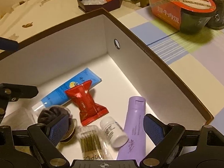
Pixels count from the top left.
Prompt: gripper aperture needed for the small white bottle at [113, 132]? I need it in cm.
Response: Probably around 2.6 cm.

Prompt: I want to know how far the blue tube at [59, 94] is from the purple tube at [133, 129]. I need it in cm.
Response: 14.2 cm or so.

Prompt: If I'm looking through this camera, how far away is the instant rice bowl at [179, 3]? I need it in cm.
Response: Roughly 29.7 cm from the viewpoint.

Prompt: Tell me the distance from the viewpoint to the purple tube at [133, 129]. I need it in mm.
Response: I'd say 229 mm.

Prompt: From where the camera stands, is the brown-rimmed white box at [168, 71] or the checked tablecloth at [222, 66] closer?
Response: The brown-rimmed white box is closer.

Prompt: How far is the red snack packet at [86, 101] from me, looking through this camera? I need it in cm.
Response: Looks like 25.8 cm.

